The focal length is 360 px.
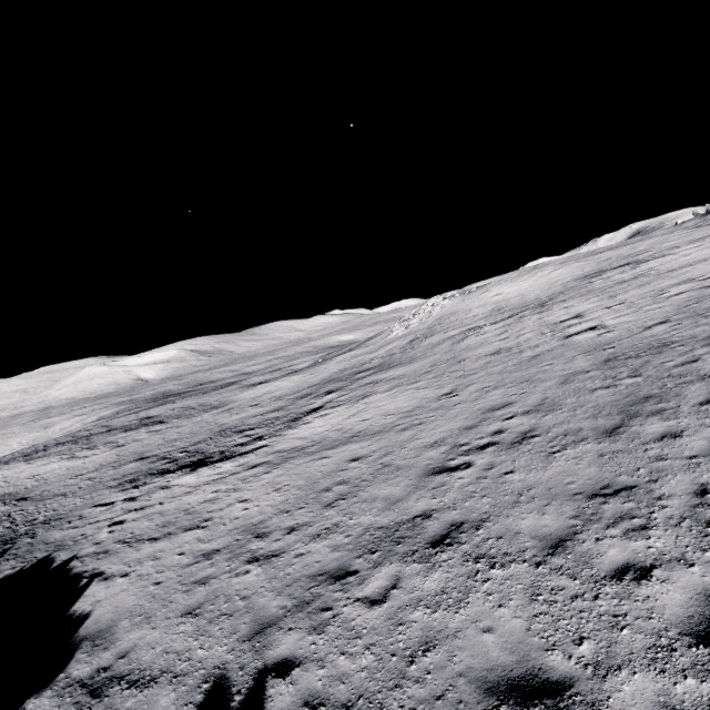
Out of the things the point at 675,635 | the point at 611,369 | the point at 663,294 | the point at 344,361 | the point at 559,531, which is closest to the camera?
the point at 675,635

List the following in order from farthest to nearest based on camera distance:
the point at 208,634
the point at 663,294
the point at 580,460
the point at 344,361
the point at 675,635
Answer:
the point at 344,361, the point at 663,294, the point at 580,460, the point at 208,634, the point at 675,635

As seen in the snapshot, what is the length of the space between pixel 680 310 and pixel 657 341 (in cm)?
344

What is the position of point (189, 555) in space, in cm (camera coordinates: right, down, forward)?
(-493, 595, 1055)

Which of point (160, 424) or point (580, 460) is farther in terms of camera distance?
point (160, 424)

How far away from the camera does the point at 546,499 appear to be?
7574mm

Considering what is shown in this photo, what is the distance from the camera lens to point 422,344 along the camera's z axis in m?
29.6

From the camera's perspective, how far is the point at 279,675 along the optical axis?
589 cm

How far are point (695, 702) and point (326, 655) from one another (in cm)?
485

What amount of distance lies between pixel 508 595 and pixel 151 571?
975 centimetres

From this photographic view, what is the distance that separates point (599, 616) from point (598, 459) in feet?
13.2

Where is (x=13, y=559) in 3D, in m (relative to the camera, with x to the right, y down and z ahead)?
(-13.09, 7.85, 13.62)

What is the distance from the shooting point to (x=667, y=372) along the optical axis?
1062 cm

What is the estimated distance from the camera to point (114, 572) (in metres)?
10.7

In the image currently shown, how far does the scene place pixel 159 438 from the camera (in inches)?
1161

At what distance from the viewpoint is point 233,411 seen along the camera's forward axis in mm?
32844

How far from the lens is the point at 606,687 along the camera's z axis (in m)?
4.27

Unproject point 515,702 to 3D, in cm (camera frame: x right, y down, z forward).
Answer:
(201, 437, 446)

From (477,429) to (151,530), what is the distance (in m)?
12.2

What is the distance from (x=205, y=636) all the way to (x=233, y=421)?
22279 mm

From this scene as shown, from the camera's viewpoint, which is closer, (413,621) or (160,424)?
(413,621)

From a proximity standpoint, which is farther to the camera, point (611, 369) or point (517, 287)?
point (517, 287)

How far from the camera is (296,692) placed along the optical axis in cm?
550
